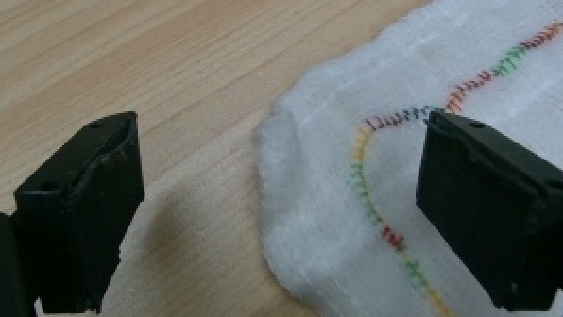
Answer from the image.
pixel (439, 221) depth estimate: 95 mm
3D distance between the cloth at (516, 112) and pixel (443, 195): 55 mm
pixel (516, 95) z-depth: 129 mm
